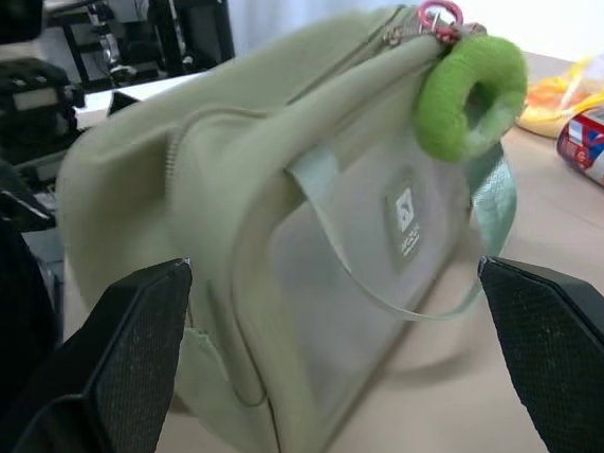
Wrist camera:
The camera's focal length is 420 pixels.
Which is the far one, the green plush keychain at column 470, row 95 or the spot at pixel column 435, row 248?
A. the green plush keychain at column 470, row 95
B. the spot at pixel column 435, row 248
B. the spot at pixel column 435, row 248

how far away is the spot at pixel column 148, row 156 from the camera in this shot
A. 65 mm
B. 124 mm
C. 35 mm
B. 124 mm

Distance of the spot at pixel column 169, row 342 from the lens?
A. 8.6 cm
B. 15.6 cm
A. 8.6 cm

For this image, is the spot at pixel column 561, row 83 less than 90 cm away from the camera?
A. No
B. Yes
B. Yes

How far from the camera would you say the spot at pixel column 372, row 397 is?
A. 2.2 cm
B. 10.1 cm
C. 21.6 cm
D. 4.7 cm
C. 21.6 cm

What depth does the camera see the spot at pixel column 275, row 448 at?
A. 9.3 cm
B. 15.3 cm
B. 15.3 cm

